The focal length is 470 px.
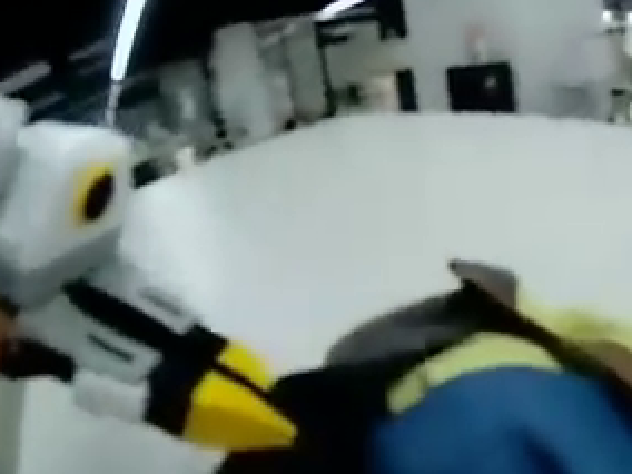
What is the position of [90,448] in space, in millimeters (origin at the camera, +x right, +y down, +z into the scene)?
(-190, 149, 316)

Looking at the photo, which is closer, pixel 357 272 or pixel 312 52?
pixel 357 272

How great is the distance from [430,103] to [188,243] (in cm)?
282.5

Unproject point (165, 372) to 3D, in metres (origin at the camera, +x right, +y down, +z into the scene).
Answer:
(-0.067, 0.054, 0.189)

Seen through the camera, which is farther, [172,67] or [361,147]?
[172,67]

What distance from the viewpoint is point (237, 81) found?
19.130 ft

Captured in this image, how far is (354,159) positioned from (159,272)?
535 mm

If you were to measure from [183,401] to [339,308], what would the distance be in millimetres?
240

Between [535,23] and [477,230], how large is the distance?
8.551 ft

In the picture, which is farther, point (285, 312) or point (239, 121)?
point (239, 121)

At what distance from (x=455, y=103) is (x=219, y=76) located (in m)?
3.89

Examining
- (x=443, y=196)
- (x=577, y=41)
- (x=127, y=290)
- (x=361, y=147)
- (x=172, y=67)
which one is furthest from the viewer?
(x=172, y=67)

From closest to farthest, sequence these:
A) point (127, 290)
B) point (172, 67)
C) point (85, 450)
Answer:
point (127, 290) < point (85, 450) < point (172, 67)

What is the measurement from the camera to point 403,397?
188 mm

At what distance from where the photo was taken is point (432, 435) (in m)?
0.16

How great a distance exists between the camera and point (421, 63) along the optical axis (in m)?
3.15

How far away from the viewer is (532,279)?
0.36m

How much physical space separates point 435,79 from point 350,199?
2.69 meters

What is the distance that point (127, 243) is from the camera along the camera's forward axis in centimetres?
90.7

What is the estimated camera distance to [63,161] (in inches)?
6.81

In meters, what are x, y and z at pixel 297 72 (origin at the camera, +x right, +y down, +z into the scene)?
(-0.353, -2.203, 6.028)

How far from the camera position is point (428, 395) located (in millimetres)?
178

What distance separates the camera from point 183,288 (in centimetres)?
56.4
